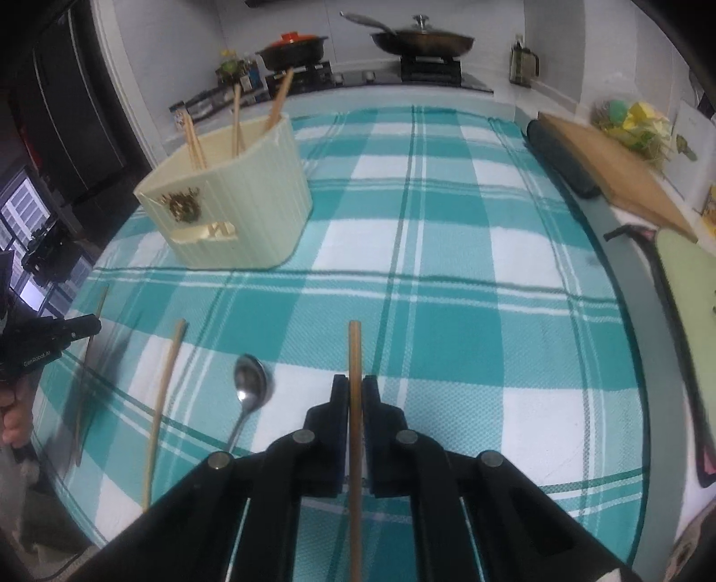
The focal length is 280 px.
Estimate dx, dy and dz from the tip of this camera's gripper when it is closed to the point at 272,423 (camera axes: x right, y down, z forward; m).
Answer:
(-0.061, 0.047, 0.056)

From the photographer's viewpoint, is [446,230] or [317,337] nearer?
[317,337]

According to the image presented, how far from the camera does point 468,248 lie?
251 mm

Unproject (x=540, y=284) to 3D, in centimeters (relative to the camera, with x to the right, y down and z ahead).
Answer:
(17.8, -2.3, 21.6)

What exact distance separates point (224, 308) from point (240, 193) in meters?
0.114

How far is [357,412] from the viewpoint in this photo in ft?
0.354

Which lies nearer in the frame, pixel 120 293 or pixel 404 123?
pixel 120 293

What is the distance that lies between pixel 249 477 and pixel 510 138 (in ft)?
2.047

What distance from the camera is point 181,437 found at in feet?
0.598

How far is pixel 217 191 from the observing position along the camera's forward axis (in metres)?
0.190

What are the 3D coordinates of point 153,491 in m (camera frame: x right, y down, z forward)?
(-0.175, 0.159, 0.151)

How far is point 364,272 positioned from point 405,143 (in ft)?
0.978

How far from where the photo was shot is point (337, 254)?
0.271 m

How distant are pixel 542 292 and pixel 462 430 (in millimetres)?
149

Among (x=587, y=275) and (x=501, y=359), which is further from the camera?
(x=587, y=275)

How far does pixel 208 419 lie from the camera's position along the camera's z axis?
0.624 ft

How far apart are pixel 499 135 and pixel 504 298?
423 millimetres

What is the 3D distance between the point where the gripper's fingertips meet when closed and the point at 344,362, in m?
0.077

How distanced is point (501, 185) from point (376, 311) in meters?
0.264

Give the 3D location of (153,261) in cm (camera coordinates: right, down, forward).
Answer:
(-29.6, -7.1, 32.4)

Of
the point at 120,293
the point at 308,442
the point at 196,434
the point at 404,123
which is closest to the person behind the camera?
the point at 308,442

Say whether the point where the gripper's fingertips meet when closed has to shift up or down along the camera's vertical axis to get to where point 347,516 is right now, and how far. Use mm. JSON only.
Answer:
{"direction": "down", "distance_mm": 98}

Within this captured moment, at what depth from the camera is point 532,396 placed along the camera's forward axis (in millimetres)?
165

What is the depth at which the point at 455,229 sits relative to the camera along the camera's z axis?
269mm

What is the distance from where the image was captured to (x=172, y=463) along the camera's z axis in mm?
168

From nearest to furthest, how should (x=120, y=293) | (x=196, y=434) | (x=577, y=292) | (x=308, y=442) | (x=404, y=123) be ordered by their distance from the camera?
(x=308, y=442)
(x=196, y=434)
(x=577, y=292)
(x=120, y=293)
(x=404, y=123)

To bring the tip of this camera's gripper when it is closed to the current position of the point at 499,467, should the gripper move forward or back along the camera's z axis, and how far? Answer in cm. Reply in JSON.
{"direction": "back", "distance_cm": 7.3}
